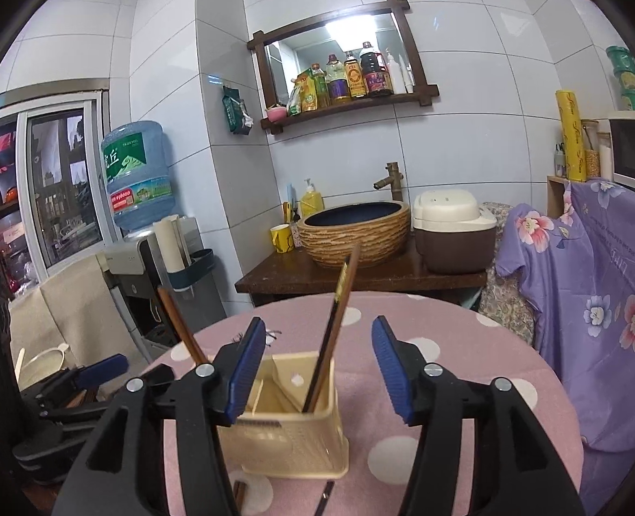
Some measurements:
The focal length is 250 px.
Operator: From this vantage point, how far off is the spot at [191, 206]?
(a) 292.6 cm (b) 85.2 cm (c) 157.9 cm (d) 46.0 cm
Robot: (b) 85.2 cm
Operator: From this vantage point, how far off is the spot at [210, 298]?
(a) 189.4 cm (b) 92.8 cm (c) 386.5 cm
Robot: (b) 92.8 cm
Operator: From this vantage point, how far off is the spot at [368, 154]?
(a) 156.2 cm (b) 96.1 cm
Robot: (b) 96.1 cm
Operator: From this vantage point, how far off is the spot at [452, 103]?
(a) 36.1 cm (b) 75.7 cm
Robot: (b) 75.7 cm
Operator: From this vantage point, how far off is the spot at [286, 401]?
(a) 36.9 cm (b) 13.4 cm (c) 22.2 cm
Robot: (c) 22.2 cm
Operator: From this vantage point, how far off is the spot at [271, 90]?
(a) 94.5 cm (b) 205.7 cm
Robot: (a) 94.5 cm
